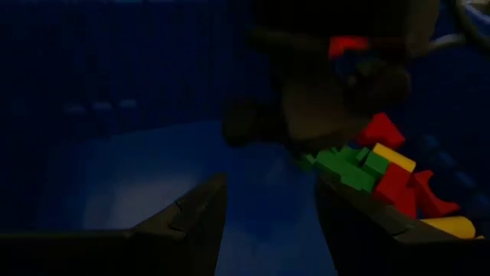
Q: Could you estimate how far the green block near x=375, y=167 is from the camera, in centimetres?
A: It's roughly 35.7 centimetres from the lens.
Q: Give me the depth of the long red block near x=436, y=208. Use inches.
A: Roughly 12.9 inches from the viewpoint.
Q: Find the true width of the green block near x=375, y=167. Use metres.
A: I'd put it at 0.030 metres.
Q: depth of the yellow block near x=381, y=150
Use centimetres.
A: Approximately 37.6 centimetres.
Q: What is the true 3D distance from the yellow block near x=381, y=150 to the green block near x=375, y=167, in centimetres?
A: My estimate is 3.6 centimetres.
